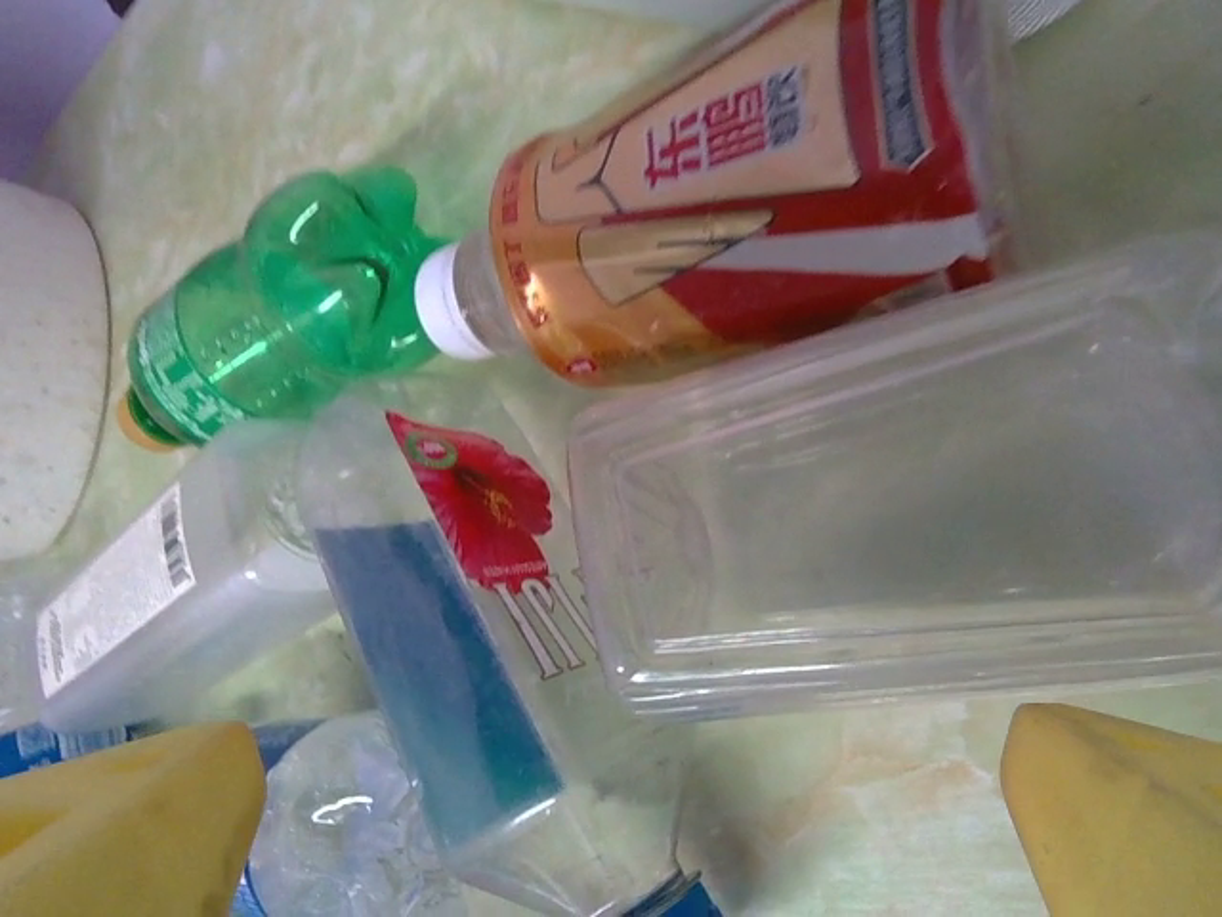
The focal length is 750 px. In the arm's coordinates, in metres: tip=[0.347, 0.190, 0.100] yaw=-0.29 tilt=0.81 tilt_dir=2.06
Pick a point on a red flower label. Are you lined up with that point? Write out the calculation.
Red flower label: at (489, 501)
Spot straight below the gripper: (729, 712)
Error right in the image ≈ -0.072 m
Error up in the image ≈ 0.036 m
Image right, in the arm's axes = (cos(yaw), sin(yaw)) = (cos(-0.29), sin(-0.29)) = (0.958, -0.286)
Image up, in the arm's axes = (-sin(yaw), cos(yaw)) = (0.286, 0.958)
Move = error right × image right + error up × image up = -0.072 × (0.958, -0.286) + 0.036 × (0.286, 0.958) = (-0.059, 0.055) m
New position = tip + move = (0.347, 0.190) + (-0.059, 0.055) = (0.288, 0.245) m
Distance to move = √((-0.059)² + 0.055²) = 0.081 m
Lined up (within 0.02 m)? 0.081 ≥ 0.02, so no
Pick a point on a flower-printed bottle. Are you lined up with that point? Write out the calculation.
Flower-printed bottle: at (440, 524)
Spot straight below the gripper: (729, 712)
Error right in the image ≈ -0.072 m
Error up in the image ≈ 0.031 m
Image right, in the arm's axes = (cos(yaw), sin(yaw)) = (cos(-0.29), sin(-0.29)) = (0.958, -0.286)
Image up, in the arm's axes = (-sin(yaw), cos(yaw)) = (0.286, 0.958)
Move = error right × image right + error up × image up = -0.072 × (0.958, -0.286) + 0.031 × (0.286, 0.958) = (-0.060, 0.050) m
New position = tip + move = (0.347, 0.190) + (-0.060, 0.050) = (0.287, 0.240) m
Distance to move = √((-0.060)² + 0.050²) = 0.078 m
Lined up (within 0.02 m)? 0.078 ≥ 0.02, so no
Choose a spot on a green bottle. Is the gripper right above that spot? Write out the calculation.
Green bottle: at (298, 310)
Spot straight below the gripper: (729, 712)
Error right in the image ≈ -0.127 m
Error up in the image ≈ 0.090 m
Image right, in the arm's axes = (cos(yaw), sin(yaw)) = (cos(-0.29), sin(-0.29)) = (0.958, -0.286)
Image up, in the arm's axes = (-sin(yaw), cos(yaw)) = (0.286, 0.958)
Move = error right × image right + error up × image up = -0.127 × (0.958, -0.286) + 0.090 × (0.286, 0.958) = (-0.096, 0.123) m
New position = tip + move = (0.347, 0.190) + (-0.096, 0.123) = (0.251, 0.313) m
Distance to move = √((-0.096)² + 0.123²) = 0.156 m
Lined up (within 0.02 m)? 0.156 ≥ 0.02, so no
